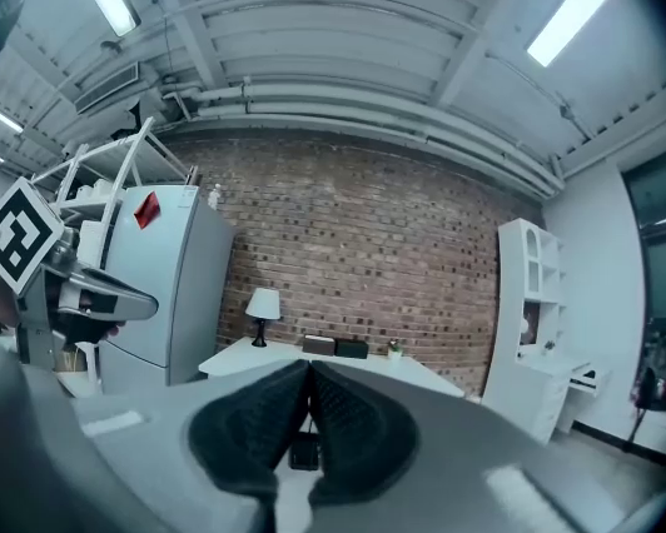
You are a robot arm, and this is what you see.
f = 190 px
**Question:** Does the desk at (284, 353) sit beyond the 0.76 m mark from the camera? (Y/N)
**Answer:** Y

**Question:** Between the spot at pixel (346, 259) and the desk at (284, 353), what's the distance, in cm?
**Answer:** 77.1 cm

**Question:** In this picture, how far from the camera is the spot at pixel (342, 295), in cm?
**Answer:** 135.6 cm

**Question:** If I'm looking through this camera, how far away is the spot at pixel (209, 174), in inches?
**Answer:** 54.6 in

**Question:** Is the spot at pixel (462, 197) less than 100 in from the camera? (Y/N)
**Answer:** Y

